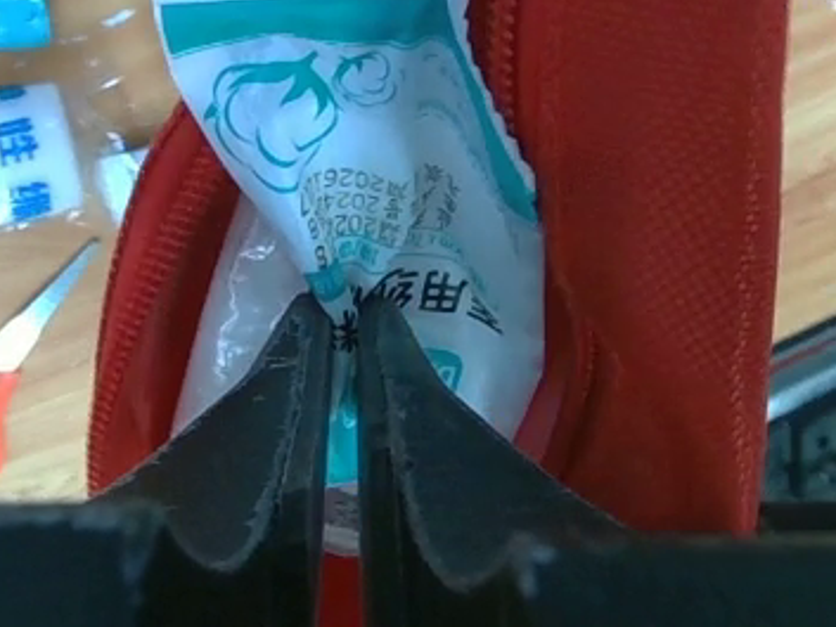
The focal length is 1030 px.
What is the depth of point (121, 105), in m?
0.275
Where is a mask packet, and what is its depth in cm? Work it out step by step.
Location: (330, 83)
Edges: (258, 227), (511, 141)
Size in pixels = √((511 - 258)² + (227 - 141)²) = 267 px
Physical size ≈ 3.2 cm
Distance from the camera = focal length × physical size / size in pixels = 1030 × 3.2 / 267 = 12.3 cm
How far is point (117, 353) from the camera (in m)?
0.136
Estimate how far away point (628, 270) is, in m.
0.109
